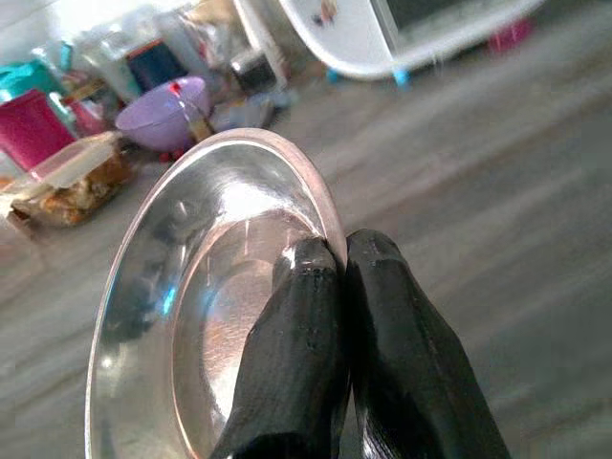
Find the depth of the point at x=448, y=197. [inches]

About 9.2 in

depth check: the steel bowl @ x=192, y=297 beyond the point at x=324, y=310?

Yep

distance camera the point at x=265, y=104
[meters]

About 0.503 m

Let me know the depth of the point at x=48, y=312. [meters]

About 0.342 m

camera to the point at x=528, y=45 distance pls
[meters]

About 0.343 m

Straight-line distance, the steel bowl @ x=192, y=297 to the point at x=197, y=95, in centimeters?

About 41.1 cm

